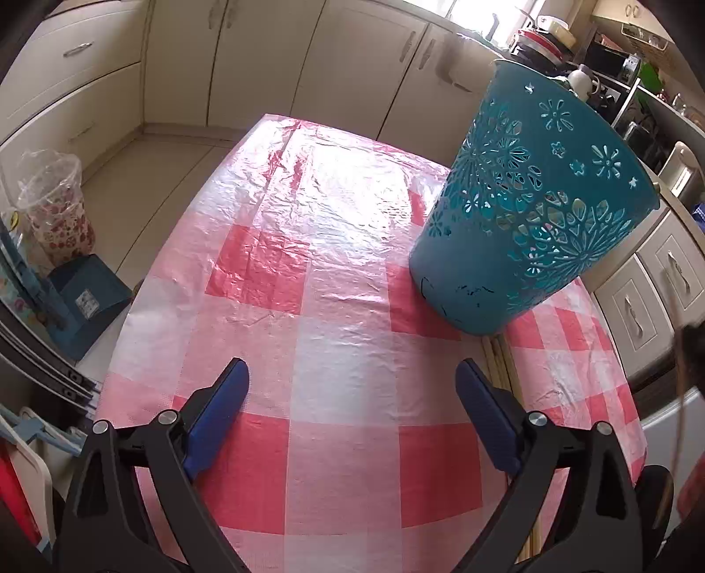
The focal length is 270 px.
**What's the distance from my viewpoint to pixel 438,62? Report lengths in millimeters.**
~705 mm.

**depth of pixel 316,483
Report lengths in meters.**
~0.094 m.

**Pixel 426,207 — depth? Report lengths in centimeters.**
~26.0 cm.

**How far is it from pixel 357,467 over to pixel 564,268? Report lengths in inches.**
~5.7 in.

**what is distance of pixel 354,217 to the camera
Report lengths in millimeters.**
~208 mm.

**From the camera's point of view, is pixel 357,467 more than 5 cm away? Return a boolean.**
True

